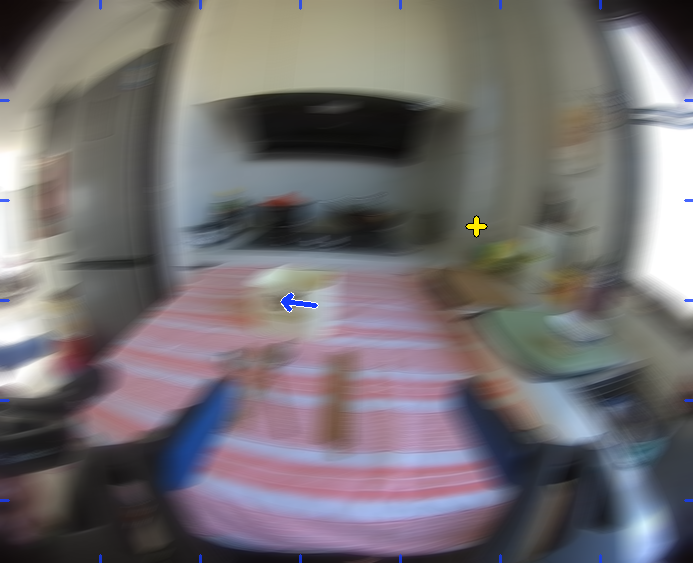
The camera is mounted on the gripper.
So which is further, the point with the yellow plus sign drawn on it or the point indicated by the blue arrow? the point with the yellow plus sign drawn on it
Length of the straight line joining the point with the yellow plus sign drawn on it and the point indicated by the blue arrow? 36.7 inches
